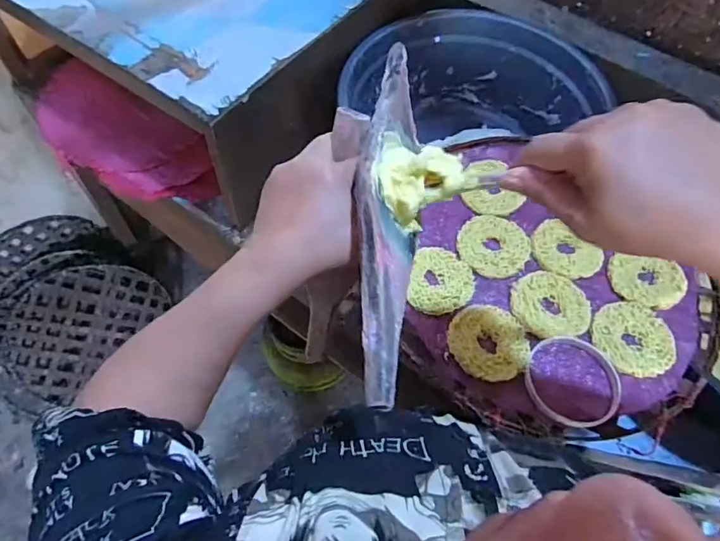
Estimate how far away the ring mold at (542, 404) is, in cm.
48.0
